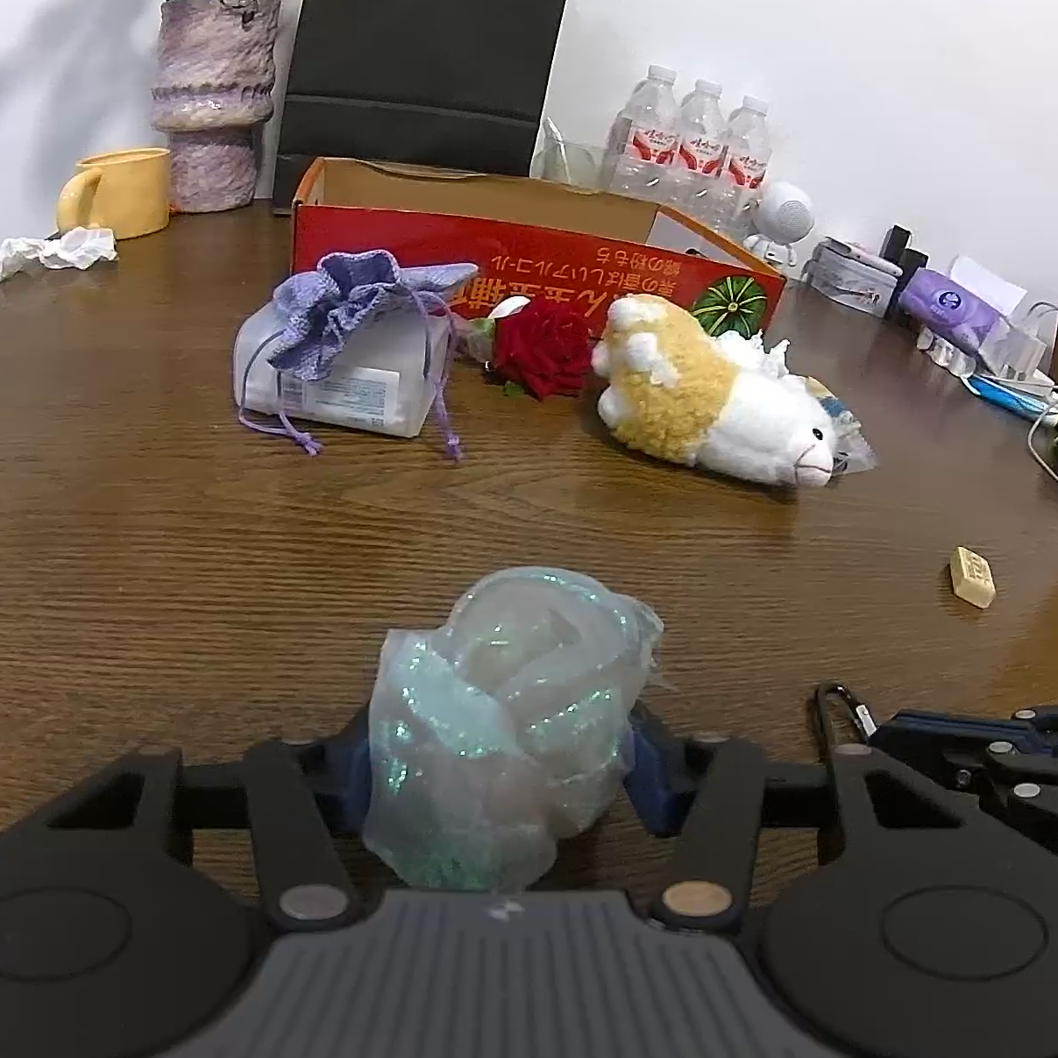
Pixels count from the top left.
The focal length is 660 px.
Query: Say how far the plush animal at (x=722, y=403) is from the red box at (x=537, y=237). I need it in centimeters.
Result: 16.5 cm
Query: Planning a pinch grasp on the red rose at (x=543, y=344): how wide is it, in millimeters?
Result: 50 mm
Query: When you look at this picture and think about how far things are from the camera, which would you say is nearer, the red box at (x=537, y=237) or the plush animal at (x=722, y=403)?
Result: The plush animal
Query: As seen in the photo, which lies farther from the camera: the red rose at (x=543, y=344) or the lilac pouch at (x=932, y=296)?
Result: The lilac pouch
